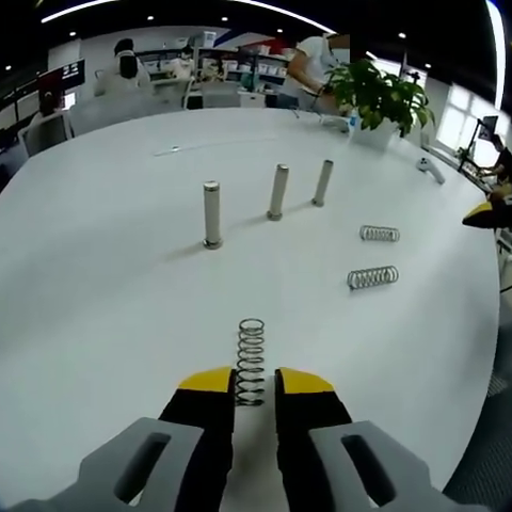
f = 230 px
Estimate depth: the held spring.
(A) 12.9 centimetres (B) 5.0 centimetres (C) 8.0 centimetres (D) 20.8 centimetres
(A)
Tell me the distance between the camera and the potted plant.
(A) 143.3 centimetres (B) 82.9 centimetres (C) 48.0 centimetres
(C)
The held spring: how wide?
1.6 centimetres
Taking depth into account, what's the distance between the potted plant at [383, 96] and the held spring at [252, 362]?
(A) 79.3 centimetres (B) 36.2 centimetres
(A)
